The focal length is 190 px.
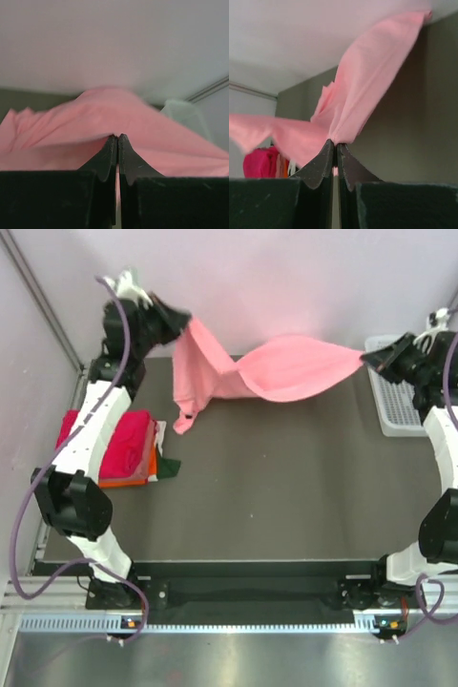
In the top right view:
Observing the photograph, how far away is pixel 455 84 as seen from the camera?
1.200 feet

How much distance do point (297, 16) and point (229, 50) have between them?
0.307m

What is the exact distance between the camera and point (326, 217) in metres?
0.061

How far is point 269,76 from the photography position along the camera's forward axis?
784mm

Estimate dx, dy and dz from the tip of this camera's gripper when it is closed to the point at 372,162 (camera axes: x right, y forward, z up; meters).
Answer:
(0.077, 0.315, -0.096)

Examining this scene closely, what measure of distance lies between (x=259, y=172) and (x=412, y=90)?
22.33 inches

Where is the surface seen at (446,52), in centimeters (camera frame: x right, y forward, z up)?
(21.7, 39.2, 13.1)

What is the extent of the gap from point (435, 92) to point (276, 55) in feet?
1.625

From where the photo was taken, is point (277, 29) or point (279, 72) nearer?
point (277, 29)

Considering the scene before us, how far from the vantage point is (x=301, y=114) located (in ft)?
2.483

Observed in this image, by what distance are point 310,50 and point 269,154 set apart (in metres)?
0.382

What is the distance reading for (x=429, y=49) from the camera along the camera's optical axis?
1.384 ft

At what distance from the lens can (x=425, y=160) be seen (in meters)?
0.375

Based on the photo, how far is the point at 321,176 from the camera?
77 mm

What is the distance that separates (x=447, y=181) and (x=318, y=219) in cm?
35.9

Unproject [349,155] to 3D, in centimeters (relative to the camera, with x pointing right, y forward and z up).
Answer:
(0.3, 10.7, -2.3)

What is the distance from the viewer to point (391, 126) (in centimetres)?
44.7

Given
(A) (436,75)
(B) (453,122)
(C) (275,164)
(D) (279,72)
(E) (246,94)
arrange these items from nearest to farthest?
(B) (453,122) → (A) (436,75) → (C) (275,164) → (D) (279,72) → (E) (246,94)

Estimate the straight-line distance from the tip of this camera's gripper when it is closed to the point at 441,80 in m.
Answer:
0.329

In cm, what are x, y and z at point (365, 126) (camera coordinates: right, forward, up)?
(5.8, 50.7, -3.2)

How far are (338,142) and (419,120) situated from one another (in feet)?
1.057

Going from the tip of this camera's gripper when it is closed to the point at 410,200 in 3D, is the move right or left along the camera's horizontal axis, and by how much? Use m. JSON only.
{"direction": "right", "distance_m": 0.017}

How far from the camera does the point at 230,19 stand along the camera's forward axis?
0.460m

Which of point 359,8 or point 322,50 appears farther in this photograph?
point 322,50

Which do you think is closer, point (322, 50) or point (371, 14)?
point (371, 14)

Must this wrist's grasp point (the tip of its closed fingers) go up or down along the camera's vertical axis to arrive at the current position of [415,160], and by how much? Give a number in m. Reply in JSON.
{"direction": "down", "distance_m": 0.074}

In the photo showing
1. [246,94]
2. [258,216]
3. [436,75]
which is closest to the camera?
[258,216]
